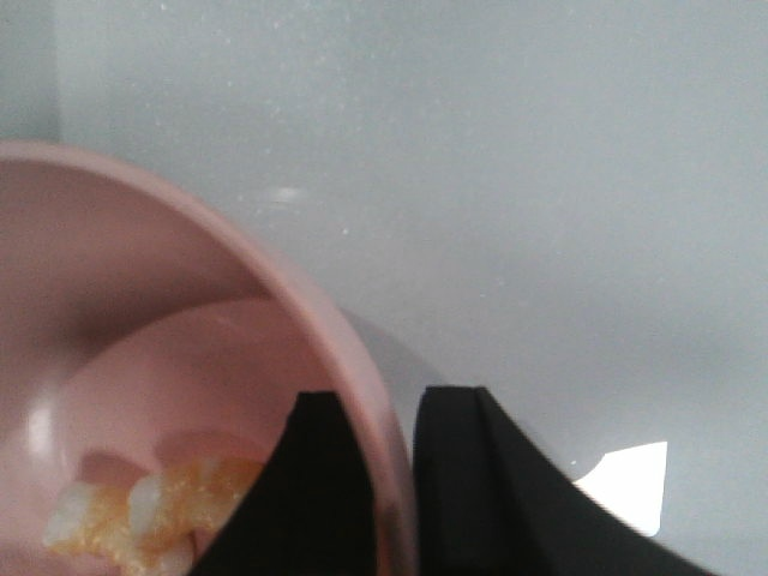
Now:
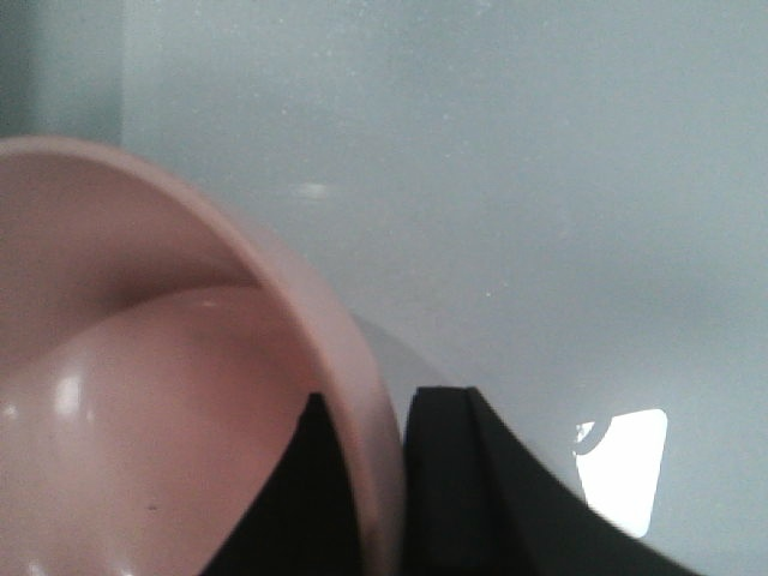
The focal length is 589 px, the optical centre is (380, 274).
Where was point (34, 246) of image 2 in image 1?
out of view
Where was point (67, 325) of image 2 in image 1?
[0, 365]
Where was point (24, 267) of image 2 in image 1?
out of view
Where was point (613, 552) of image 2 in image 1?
on the gripper
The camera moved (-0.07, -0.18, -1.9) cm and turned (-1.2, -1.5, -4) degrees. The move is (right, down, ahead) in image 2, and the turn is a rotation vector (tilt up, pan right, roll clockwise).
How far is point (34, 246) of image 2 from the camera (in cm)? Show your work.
Same point in image 1: out of view, so can't triangulate
Depth ≈ 13.1 cm
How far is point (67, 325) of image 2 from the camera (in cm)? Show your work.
Same point in image 1: (0, 365)
Lens distortion: small
Without the rotation = (0, 365) rotated by (1.2, 1.5, 4) degrees = (18, 325)
Parallax in x = 18 − 67 = -49 px
Pixels from centre = 18 − 380 = -362 px
Depth = (focal length × move right − pixels from centre × move ahead) ÷ parallax = (589 × (-0.07) − (-362) × (-1.9)) ÷ (-49) = (-41.23 − 687.8) ÷ (-49) = -729.03 ÷ (-49) = 14.9 cm
